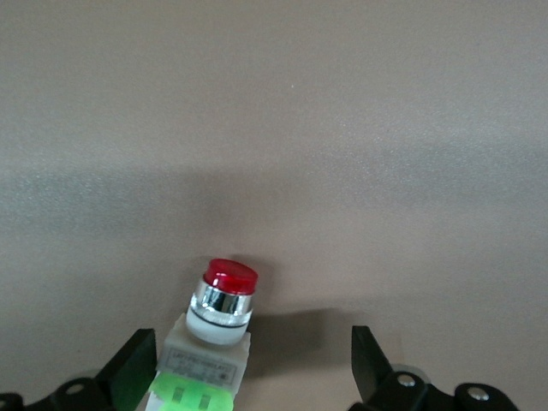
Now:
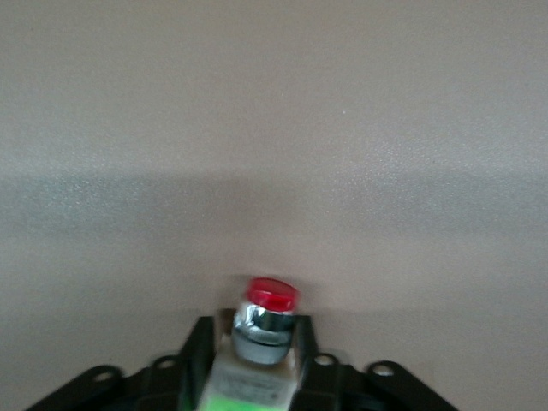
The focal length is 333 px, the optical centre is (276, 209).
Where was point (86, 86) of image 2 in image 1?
[27, 78]
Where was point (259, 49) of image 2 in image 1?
[200, 27]
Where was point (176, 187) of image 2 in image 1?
[129, 175]
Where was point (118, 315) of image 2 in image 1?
[84, 306]
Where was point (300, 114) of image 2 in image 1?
[247, 91]
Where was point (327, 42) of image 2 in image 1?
[270, 14]
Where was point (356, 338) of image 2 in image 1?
[322, 313]
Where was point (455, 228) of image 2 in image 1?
[413, 196]
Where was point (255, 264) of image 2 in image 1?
[215, 246]
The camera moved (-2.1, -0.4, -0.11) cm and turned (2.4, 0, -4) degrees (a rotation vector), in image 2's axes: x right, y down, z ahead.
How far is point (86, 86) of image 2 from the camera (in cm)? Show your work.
In image 1: (27, 78)
Lens distortion: small
Corrected for the turn = (27, 78) rotated by (-2.4, 0, 4) degrees = (40, 77)
Parallax in x = 40 - 86 = -46 px
Pixels from centre = 40 - 276 = -236 px
Depth = (focal length · move right - pixels from centre · move ahead) / parallax = (333 · (-2.1) - (-236) · (-0.11)) / (-46) = (-699.3 - 25.96) / (-46) = -725.26 / (-46) = 15.8 cm
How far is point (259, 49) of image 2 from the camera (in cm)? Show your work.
In image 1: (200, 27)
Lens distortion: small
Corrected for the turn = (200, 27) rotated by (-2.4, 0, 4) degrees = (214, 40)
Parallax in x = 214 - 259 = -45 px
Pixels from centre = 214 - 276 = -62 px
Depth = (focal length · move right - pixels from centre · move ahead) / parallax = (333 · (-2.1) - (-62) · (-0.11)) / (-45) = (-699.3 - 6.82) / (-45) = -706.12 / (-45) = 15.7 cm
